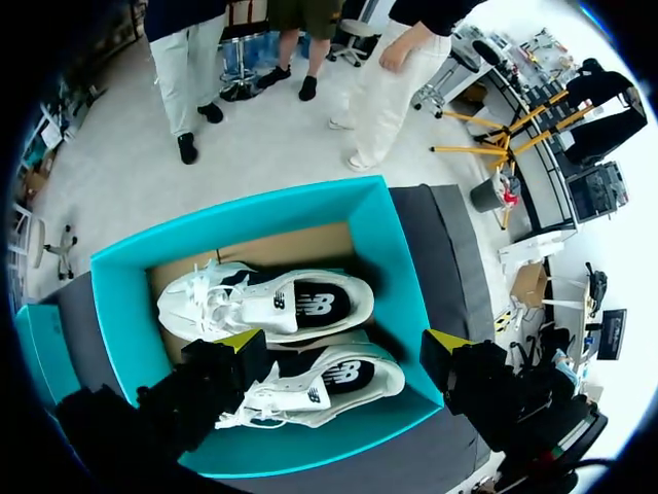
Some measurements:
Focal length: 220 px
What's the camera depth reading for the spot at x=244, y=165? 108.1 cm
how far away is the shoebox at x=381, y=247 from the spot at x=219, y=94 172.0 cm
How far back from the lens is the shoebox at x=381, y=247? 25.8 cm
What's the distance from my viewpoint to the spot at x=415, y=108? 157.0 cm
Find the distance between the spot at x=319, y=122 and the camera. 126.2 cm
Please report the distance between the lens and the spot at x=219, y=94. 106.5 cm
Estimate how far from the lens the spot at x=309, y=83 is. 119.8 cm
